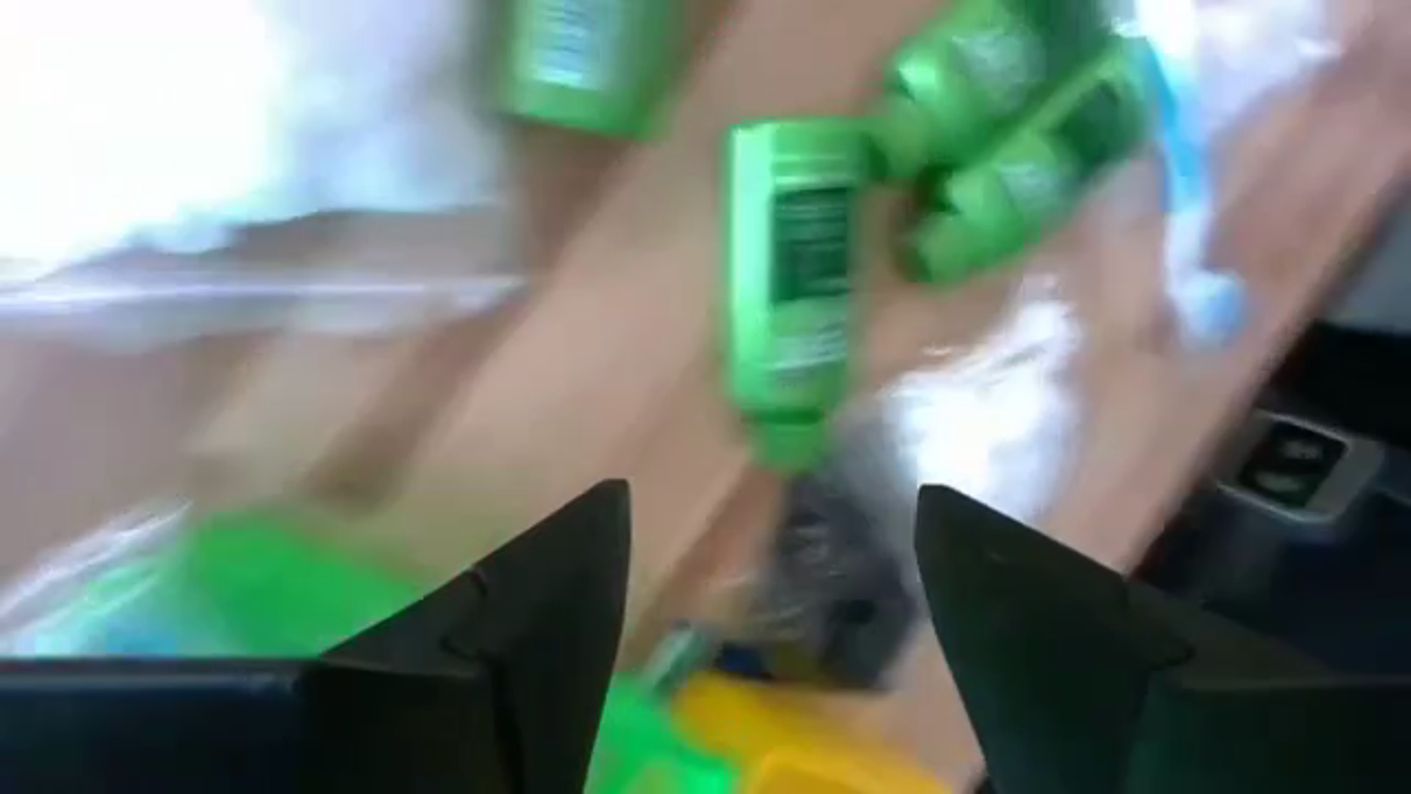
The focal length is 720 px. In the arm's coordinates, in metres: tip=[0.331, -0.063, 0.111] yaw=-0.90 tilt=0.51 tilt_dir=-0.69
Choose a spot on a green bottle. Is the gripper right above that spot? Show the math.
Green bottle: pixel (796, 162)
Going straight down, the gripper lands at: (571, 397)
Gap right in the picture ~ 0.049 m
Gap up in the picture ~ 0.059 m
Picture right, in the arm's axes = (cos(yaw), sin(yaw)) = (cos(-0.90), sin(-0.90)) = (0.622, -0.783)
Picture up, in the arm's axes = (-sin(yaw), cos(yaw)) = (0.783, 0.622)
Move = gap right * picture right + gap up * picture up = 0.049 * (0.622, -0.783) + 0.059 * (0.783, 0.622) = (0.077, -0.002) m
Goal = tip + move = (0.331, -0.063) + (0.077, -0.002) = (0.408, -0.065) m
Length of the move = sqrt(0.077**2 + (-0.002)**2) = 0.077 m
Lined up (within 0.02 m)? 0.077 >= 0.02, so no
